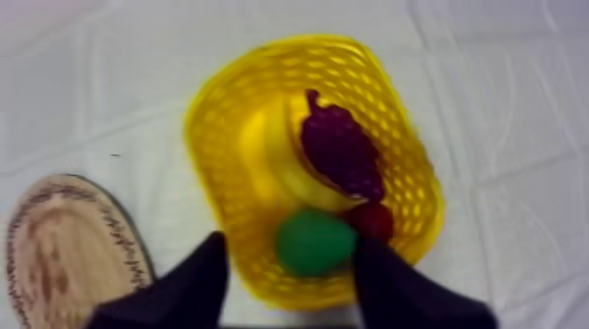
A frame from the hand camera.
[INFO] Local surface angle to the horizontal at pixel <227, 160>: 77°
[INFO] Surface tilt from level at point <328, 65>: 72°
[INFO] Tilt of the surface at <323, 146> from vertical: 75°
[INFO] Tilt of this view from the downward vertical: 8°
